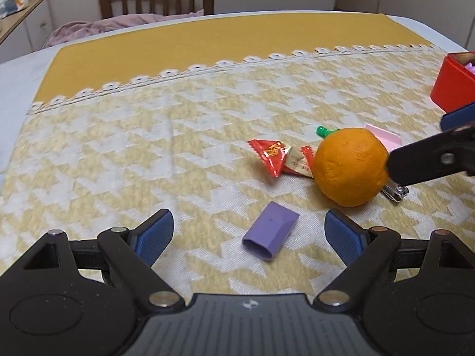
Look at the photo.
the small purple block located at 268,233 grasp width = 22mm
object length the small purple block located at 268,233 = 35mm
viewer distance to the small purple block located at 268,233 = 165mm
depth reading for the orange located at 350,172 = 170mm
